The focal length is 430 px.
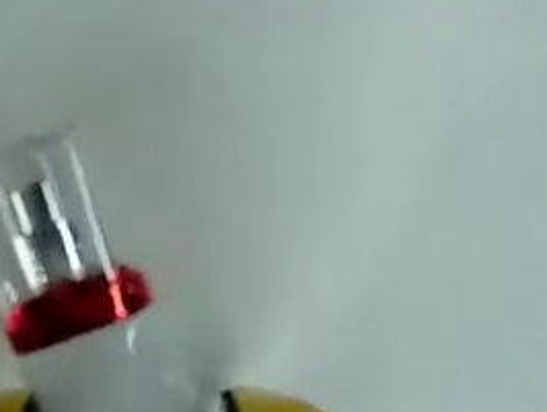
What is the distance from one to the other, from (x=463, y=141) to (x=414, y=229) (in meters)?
0.048

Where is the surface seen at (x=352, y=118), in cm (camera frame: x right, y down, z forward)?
(3.0, -3.1, 15.5)

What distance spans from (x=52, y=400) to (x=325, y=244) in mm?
98

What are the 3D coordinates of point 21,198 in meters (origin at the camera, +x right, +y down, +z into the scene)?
(-0.077, -0.002, 0.116)

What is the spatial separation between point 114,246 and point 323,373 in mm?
83

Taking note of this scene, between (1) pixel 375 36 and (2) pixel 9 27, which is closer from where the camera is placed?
(2) pixel 9 27

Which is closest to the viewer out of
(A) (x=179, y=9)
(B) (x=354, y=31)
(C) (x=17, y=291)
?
(C) (x=17, y=291)

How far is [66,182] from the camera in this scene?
12.2cm

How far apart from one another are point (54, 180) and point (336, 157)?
9.5cm

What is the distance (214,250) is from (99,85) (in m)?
0.066

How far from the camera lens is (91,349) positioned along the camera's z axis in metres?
0.085

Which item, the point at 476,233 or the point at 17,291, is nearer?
the point at 17,291

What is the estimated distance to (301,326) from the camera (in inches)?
5.52

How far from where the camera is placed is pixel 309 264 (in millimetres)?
143

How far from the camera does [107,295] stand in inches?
3.53

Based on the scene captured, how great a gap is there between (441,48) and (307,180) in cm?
9.4

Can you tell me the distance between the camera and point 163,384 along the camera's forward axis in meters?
0.088

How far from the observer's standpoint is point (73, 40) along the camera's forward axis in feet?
0.421

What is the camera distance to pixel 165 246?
0.426 feet

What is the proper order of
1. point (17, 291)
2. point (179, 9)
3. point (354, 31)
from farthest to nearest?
point (354, 31) → point (179, 9) → point (17, 291)

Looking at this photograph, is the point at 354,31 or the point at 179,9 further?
the point at 354,31

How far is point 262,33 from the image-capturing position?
0.489 feet

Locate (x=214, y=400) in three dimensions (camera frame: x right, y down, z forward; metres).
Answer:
(-0.016, 0.063, 0.129)
